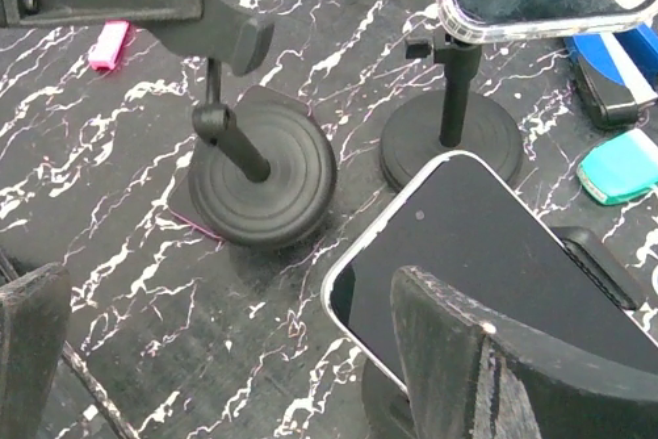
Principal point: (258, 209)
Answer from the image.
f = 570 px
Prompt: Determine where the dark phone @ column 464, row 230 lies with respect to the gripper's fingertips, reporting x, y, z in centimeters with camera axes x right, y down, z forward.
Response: (7.4, -1.1, 3.3)

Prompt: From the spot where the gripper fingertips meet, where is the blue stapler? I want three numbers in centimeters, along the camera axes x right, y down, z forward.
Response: (29.5, -12.3, 28.6)

